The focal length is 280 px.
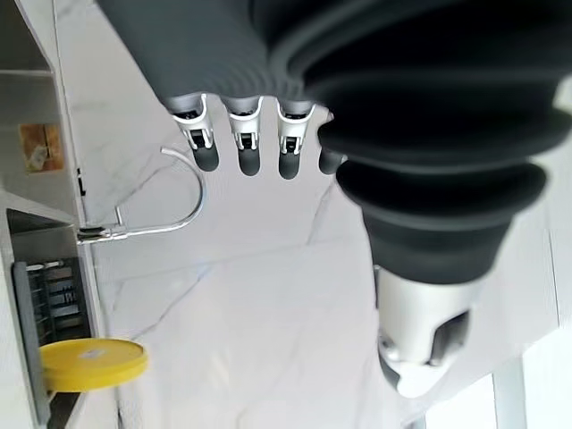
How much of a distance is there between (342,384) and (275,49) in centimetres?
119.9

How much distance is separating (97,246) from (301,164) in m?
0.688

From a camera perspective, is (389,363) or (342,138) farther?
(389,363)

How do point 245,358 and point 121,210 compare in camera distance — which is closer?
point 121,210

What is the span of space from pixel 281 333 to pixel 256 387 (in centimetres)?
19.1

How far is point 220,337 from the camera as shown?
0.890m

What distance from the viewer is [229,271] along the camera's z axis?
0.907 meters

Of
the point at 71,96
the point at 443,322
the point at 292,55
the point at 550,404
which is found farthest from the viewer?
the point at 550,404

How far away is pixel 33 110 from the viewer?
0.633m

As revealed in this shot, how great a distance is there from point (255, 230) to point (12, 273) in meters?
0.649

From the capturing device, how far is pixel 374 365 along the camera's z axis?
1115 mm

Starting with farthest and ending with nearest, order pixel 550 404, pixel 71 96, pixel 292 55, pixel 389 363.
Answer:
pixel 550 404, pixel 71 96, pixel 389 363, pixel 292 55

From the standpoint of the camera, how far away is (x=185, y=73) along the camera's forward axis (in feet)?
0.269

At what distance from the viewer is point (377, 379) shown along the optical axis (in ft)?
3.679

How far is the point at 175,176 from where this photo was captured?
0.858 meters

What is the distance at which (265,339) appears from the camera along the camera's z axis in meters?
0.946

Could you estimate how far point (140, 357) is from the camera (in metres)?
0.507

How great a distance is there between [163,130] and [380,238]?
93.6 cm

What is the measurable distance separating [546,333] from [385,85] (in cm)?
228.9

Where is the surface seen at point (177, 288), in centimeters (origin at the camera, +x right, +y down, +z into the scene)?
(-34.5, 17.6, 84.5)

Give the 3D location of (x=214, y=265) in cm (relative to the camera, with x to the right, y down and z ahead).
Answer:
(-24.3, 11.4, 89.0)

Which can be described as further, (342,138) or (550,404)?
(550,404)

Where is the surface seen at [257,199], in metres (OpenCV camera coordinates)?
(-0.112, -0.107, 0.953)
